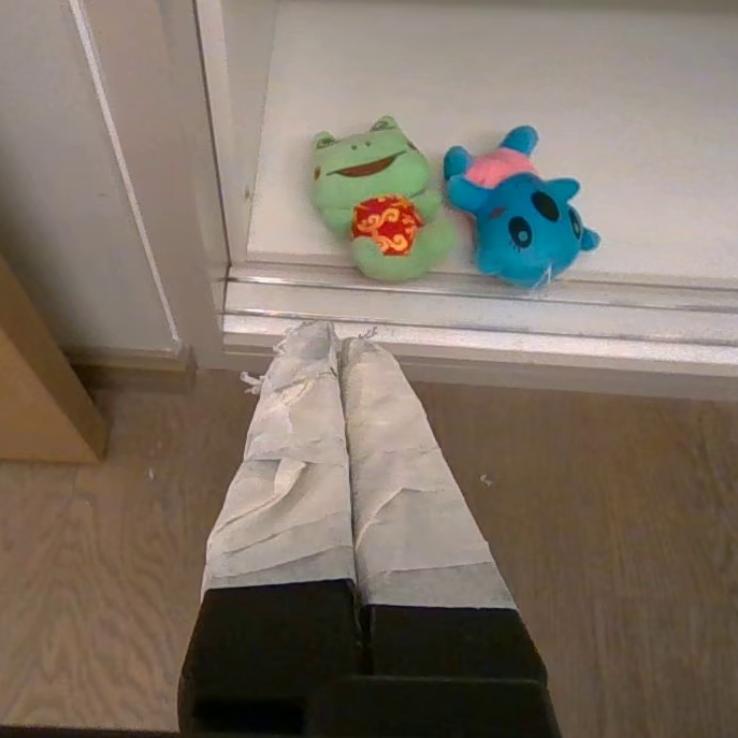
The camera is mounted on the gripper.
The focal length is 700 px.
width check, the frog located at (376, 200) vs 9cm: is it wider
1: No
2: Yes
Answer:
2
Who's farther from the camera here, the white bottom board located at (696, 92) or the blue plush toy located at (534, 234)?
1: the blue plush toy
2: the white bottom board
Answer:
2
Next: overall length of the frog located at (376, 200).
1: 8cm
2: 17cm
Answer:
2
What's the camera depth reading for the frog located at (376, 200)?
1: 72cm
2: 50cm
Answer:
1
